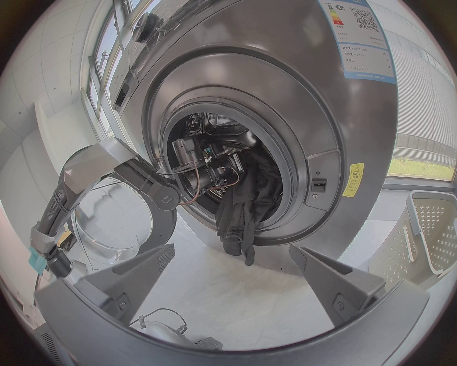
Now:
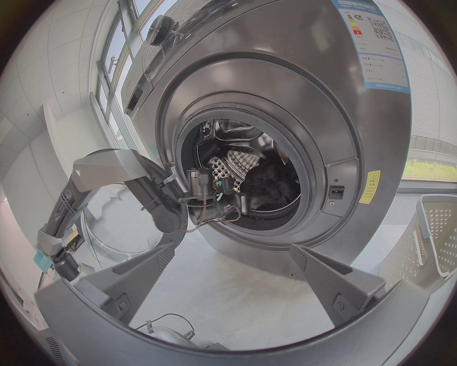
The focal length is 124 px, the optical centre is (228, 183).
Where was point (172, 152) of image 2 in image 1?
[159, 147]
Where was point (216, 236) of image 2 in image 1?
[205, 231]
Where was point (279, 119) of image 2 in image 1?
[259, 112]
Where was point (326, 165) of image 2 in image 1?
[307, 157]
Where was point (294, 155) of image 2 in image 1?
[274, 148]
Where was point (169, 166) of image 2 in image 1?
[156, 161]
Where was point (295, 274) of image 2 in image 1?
[285, 267]
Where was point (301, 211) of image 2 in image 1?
[284, 204]
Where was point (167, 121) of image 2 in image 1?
[153, 116]
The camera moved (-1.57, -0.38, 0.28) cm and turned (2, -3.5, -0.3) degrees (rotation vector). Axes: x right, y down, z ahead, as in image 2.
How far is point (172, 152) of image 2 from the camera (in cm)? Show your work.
Match in image 1: (159, 147)
Lens distortion: too large to triangulate
Depth ≈ 29.4 cm
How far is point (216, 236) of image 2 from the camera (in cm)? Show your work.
Match in image 1: (205, 231)
Lens distortion: small
With the camera's turn undone = (205, 231) rotated by (-2, 3.5, 0.3) degrees = (212, 235)
Disparity in x = 212 − 216 = -4 px, too small to triangulate
Depth ≈ 47.6 cm
